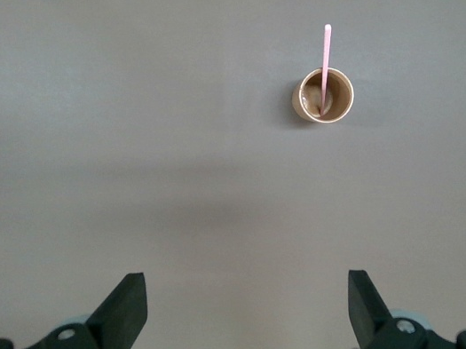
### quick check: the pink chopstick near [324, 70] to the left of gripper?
No

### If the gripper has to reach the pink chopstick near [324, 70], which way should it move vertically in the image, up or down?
Up

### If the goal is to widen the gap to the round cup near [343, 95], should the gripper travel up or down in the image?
Down

